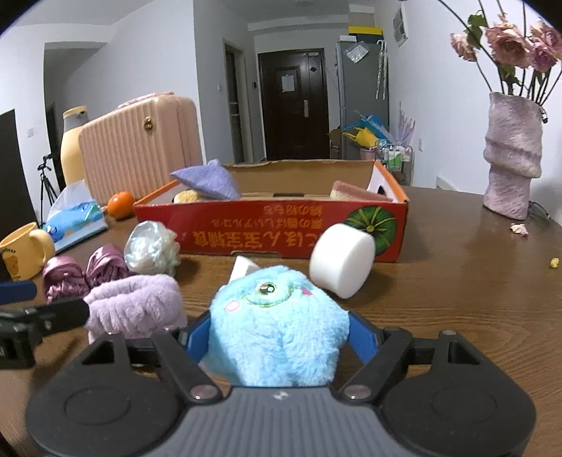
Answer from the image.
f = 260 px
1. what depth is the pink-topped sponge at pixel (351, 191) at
28.9 centimeters
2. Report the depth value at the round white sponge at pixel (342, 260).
19.9 centimeters
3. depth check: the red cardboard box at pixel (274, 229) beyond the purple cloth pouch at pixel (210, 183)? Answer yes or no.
no
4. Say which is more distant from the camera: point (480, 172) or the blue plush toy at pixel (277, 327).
point (480, 172)
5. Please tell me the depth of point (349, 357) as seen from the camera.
17.3 centimeters
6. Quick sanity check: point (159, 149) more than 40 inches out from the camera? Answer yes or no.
no
